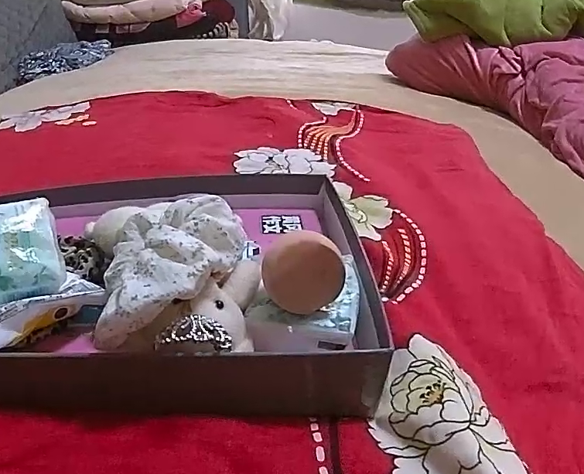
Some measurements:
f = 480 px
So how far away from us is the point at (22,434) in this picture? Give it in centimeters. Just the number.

18.0

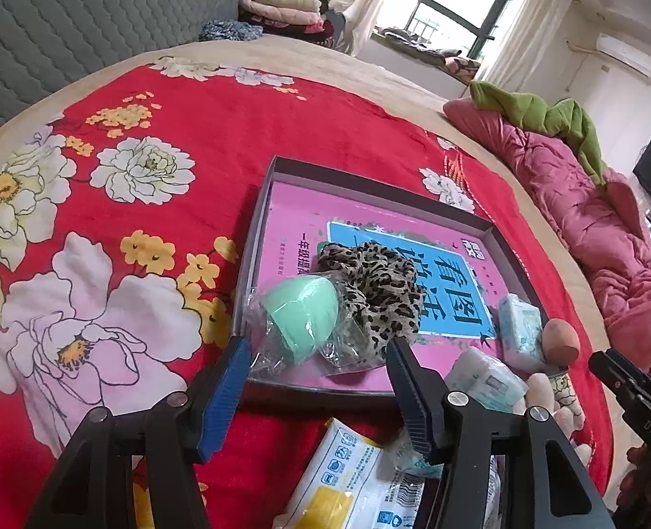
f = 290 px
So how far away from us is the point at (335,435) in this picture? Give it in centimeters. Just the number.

13.5

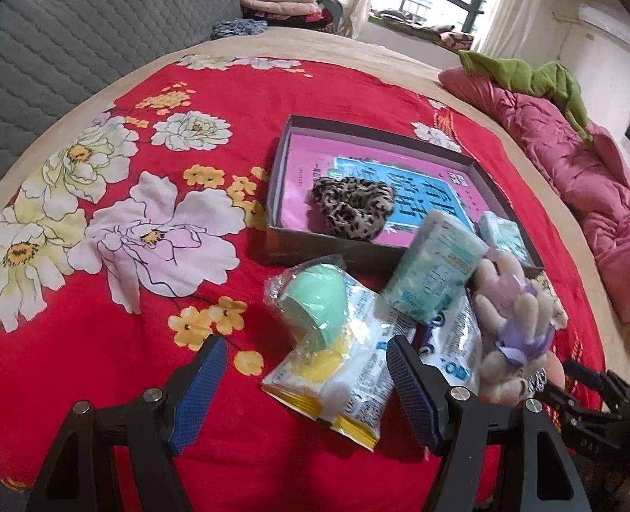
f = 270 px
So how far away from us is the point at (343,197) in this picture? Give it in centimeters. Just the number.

24.8

